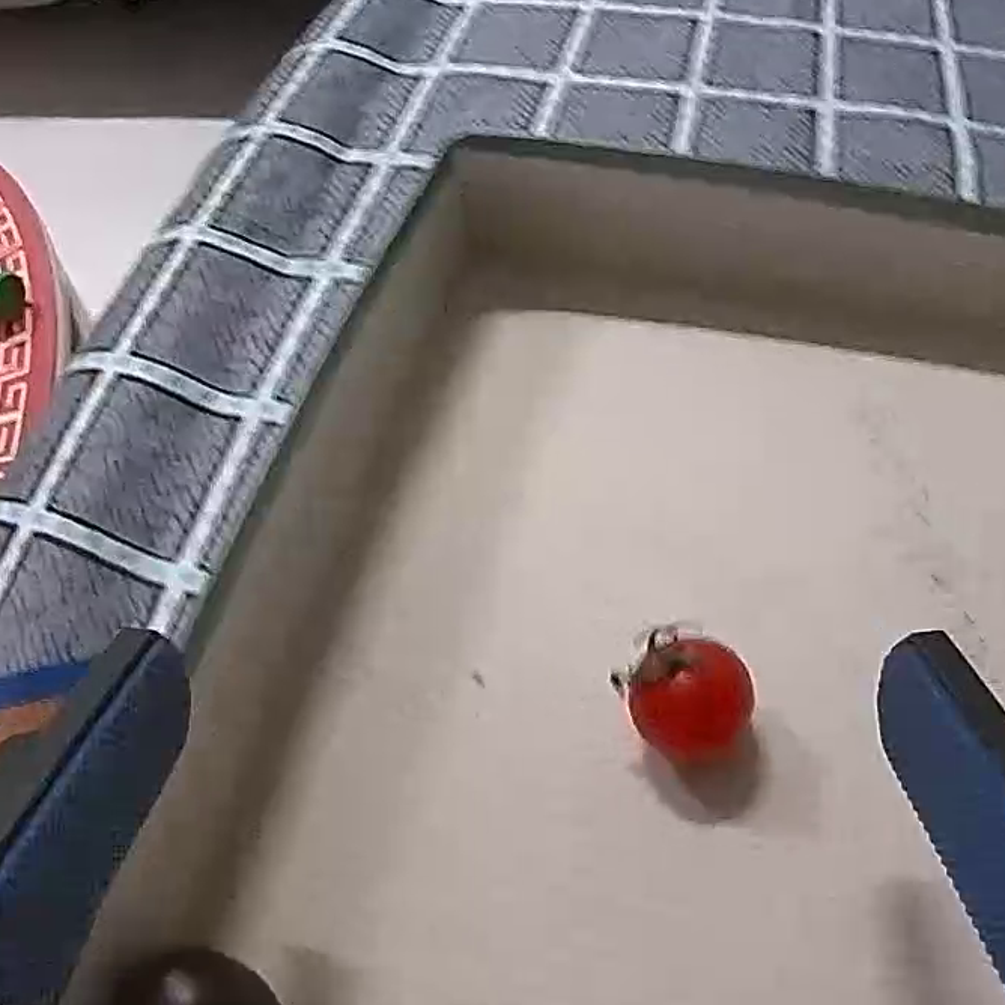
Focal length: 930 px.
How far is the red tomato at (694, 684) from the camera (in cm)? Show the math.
Physical span: about 2.0 cm
Edge pixels: (648, 742), (726, 646)
Apparent span = sqrt((726 - 648)^2 + (742 - 646)^2) = 124 px
Depth = focal length * physical span / apparent span = 930 * 2.0 / 124 = 15.0 cm
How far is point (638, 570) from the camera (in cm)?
16.7
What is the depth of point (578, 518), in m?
0.175
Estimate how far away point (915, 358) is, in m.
0.188
